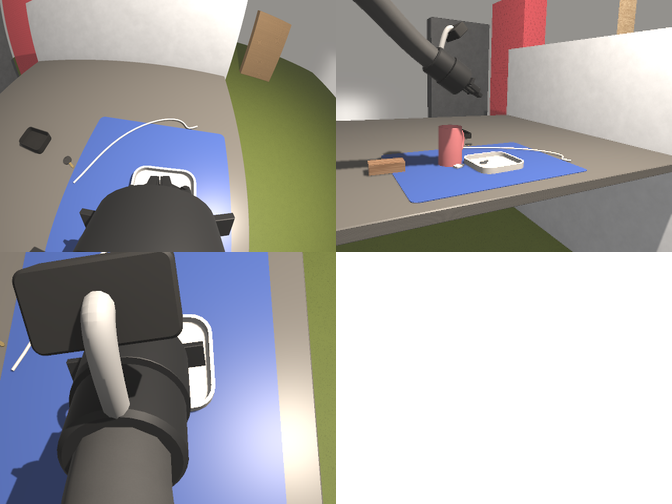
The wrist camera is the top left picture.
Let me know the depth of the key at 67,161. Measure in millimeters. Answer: 347 mm
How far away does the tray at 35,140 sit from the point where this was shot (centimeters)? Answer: 37.2 cm
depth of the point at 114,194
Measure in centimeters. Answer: 7.5 cm
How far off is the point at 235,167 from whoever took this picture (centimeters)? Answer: 38.6 cm
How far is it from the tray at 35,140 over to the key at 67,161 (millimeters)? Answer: 163 mm
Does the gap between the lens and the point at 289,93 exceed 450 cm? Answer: no
